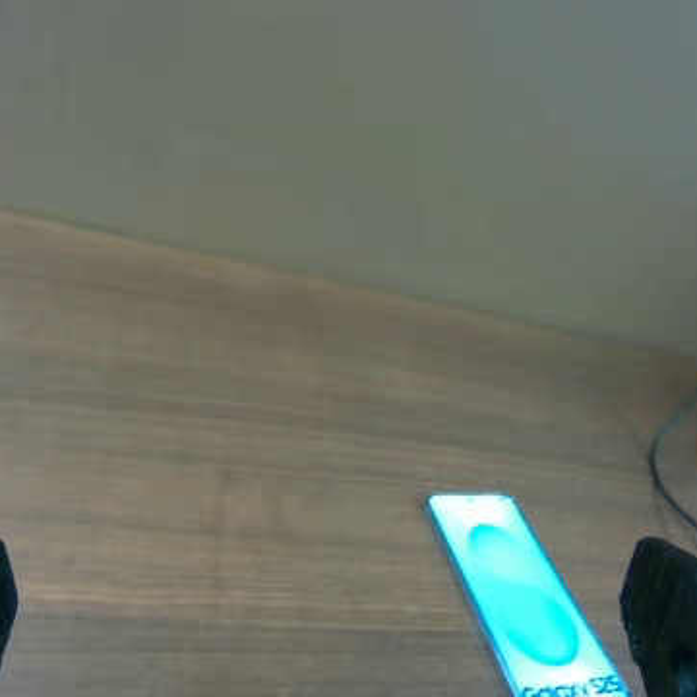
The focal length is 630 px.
The tool-frame vertical offset from the gripper line to the phone at (552,659) comes out to 23.2 centimetres down.
To be in line with the phone at (552,659), the fingertips should slide 12.6 centimetres right.
Depth-wise, along the approach, the phone at (552,659) lies in front of the fingers by 16.3 centimetres.
